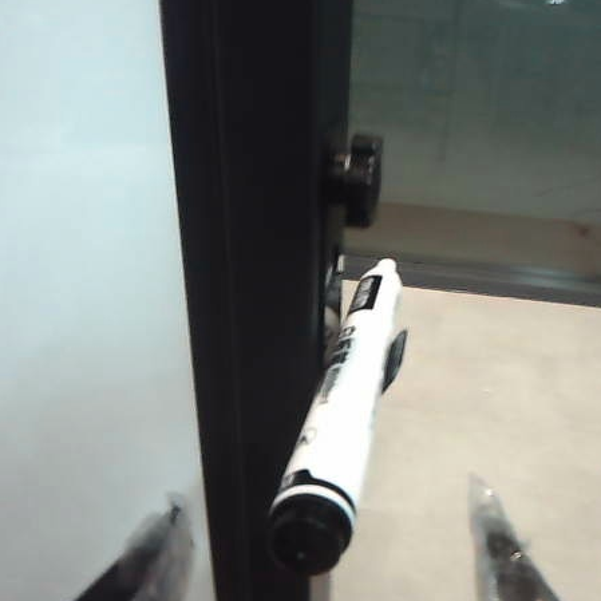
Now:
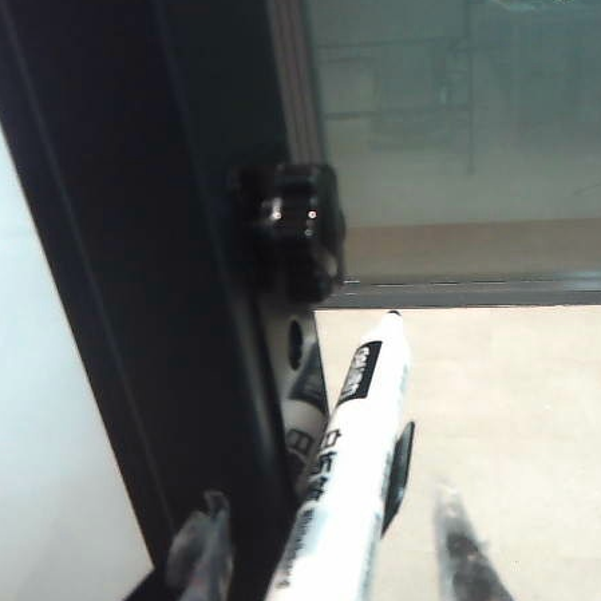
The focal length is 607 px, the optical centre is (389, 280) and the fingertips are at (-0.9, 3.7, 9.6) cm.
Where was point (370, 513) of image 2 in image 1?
[375, 378]
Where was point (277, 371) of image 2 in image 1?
[327, 270]
